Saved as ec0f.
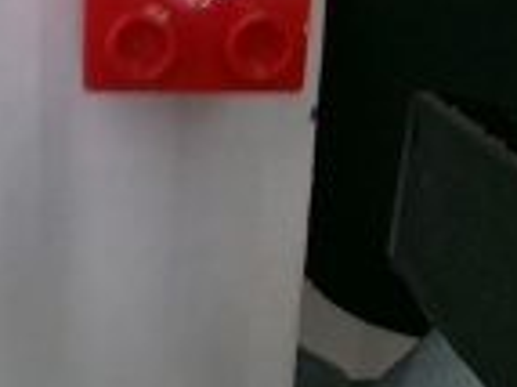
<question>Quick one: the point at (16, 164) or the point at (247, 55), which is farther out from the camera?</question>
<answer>point at (16, 164)</answer>
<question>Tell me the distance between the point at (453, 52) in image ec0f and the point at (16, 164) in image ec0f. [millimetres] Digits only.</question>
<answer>157</answer>
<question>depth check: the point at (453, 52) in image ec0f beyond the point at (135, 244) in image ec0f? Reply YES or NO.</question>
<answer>YES</answer>
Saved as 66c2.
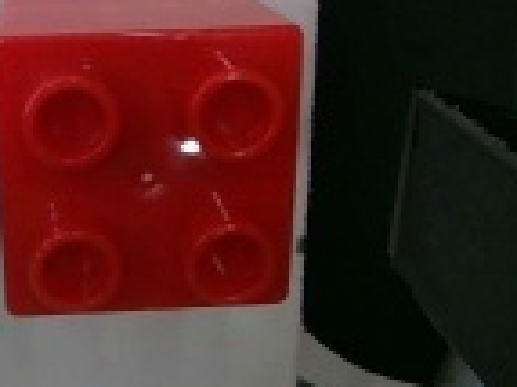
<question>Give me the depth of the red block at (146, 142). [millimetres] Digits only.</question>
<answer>75</answer>
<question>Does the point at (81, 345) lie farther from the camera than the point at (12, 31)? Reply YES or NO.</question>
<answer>YES</answer>
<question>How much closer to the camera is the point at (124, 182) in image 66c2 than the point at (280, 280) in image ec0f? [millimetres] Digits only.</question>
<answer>97</answer>
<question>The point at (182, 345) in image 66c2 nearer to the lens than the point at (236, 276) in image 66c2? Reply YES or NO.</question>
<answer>NO</answer>
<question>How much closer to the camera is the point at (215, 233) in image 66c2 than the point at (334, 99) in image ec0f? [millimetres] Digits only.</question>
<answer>182</answer>
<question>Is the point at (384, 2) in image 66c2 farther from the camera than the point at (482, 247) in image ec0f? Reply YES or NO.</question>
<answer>YES</answer>
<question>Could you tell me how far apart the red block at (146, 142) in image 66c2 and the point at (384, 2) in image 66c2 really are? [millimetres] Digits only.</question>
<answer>161</answer>
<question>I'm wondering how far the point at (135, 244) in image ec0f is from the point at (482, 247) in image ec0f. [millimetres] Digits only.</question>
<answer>84</answer>
